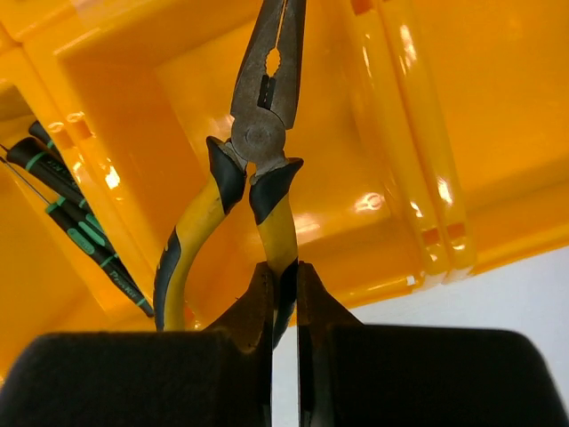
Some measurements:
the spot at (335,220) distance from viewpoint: 21.8 cm
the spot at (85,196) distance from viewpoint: 14.2 cm
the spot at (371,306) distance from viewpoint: 24.3 cm
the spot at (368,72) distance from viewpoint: 12.3 cm
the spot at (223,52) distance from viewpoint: 18.9 cm
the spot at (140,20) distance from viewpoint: 12.1 cm
